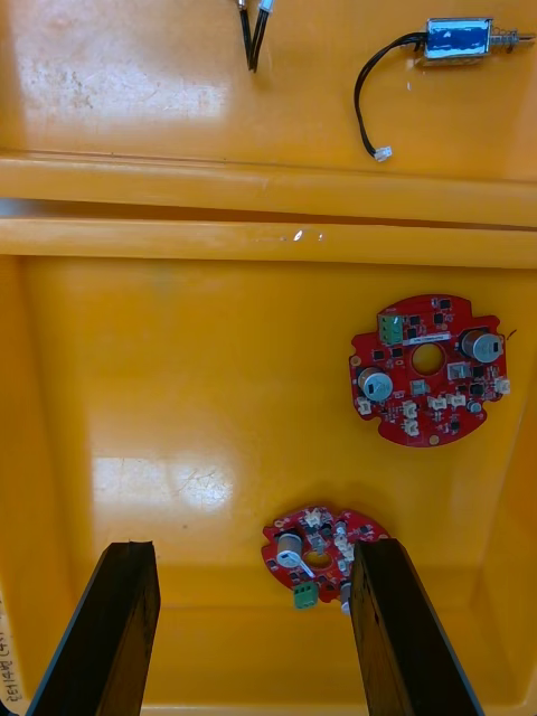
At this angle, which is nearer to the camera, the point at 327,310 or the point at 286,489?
the point at 327,310

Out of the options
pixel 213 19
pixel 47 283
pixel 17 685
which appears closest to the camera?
pixel 213 19

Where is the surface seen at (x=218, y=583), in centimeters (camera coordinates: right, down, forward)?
(-2.8, 17.2, 31.8)

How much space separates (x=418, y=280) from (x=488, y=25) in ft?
0.39

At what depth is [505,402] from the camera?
27.1 cm

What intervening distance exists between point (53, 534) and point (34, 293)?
0.16m

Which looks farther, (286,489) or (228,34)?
(286,489)

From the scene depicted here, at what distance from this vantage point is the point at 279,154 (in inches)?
8.78

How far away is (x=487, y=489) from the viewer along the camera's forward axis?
0.963 feet

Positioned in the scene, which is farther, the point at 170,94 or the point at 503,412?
the point at 503,412

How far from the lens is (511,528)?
288 millimetres

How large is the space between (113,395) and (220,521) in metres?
0.11

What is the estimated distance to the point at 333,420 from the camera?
10.75 inches

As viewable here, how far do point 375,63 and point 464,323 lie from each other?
0.471 feet

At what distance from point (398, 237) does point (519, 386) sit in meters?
0.16

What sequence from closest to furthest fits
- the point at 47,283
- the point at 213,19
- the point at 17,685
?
the point at 213,19, the point at 47,283, the point at 17,685

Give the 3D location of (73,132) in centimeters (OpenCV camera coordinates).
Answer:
(-9.3, -10.8, 21.9)

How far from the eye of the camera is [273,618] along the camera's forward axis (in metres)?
0.32

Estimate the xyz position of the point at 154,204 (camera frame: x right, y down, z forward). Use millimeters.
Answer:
(-40, -55, 169)

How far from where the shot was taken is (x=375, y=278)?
244 mm

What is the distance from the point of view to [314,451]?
0.28 meters

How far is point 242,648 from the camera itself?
306 millimetres

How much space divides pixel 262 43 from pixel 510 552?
0.34 metres
